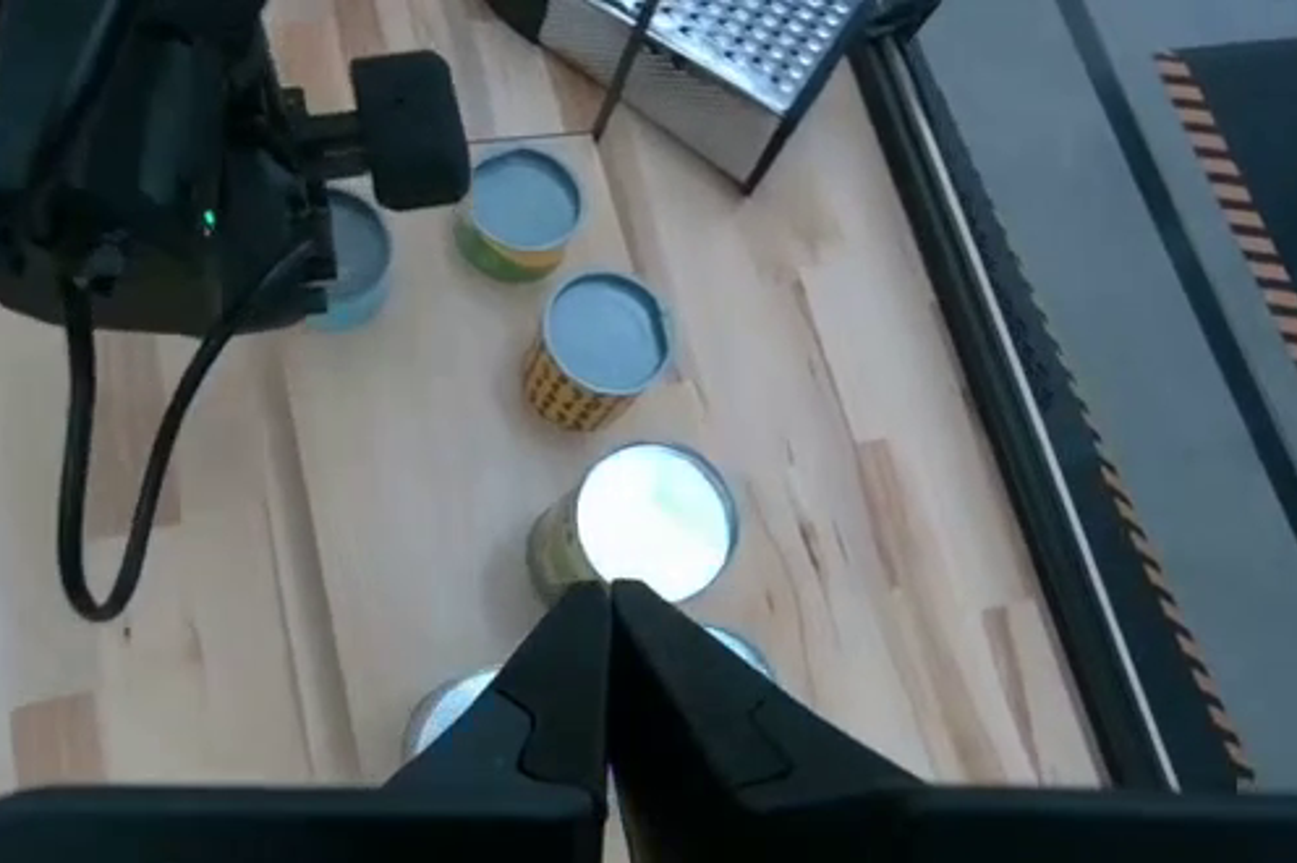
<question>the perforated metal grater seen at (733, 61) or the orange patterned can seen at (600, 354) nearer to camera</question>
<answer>the orange patterned can</answer>
